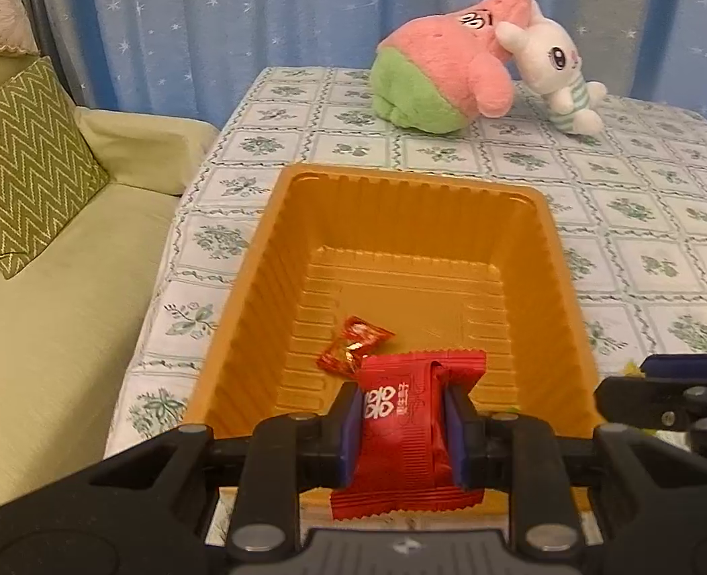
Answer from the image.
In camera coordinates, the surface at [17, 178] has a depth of 87.2 cm.
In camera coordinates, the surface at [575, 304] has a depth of 29.5 cm.
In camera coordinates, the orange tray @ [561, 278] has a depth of 31.2 cm.
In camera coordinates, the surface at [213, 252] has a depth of 41.4 cm.
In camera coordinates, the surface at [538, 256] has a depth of 34.7 cm.
